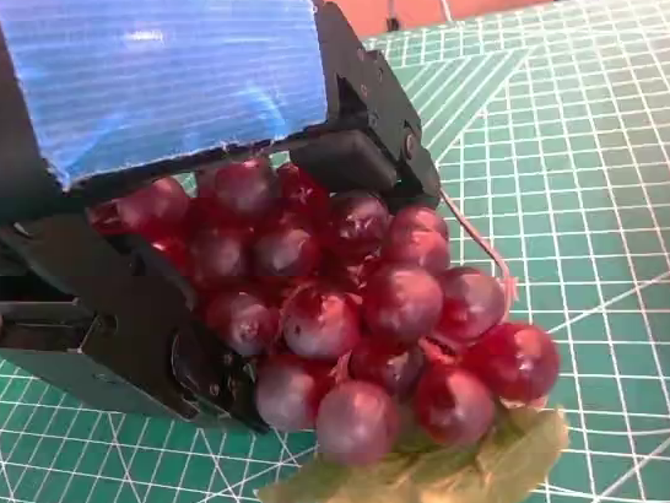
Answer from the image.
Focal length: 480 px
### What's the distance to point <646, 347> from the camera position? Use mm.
124 mm

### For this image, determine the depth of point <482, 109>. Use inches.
8.2 in

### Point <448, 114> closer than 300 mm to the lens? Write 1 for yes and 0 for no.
1

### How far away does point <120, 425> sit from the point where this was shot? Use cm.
14.8 cm

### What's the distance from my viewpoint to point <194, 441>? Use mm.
138 mm

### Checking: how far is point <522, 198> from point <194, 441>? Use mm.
132 mm

